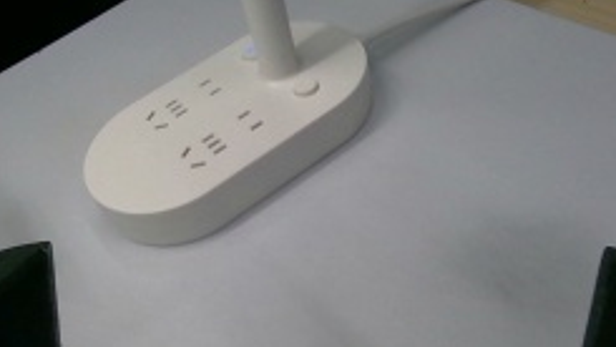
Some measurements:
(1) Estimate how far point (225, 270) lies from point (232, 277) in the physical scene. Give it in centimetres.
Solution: around 0.7 centimetres
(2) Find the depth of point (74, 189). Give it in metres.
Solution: around 0.337 metres
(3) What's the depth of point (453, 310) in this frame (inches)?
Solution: around 9.4 inches
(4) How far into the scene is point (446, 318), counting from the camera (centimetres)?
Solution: around 23.7 centimetres
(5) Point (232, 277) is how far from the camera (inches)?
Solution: around 10.6 inches
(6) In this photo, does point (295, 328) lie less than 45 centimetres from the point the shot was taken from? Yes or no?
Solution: yes
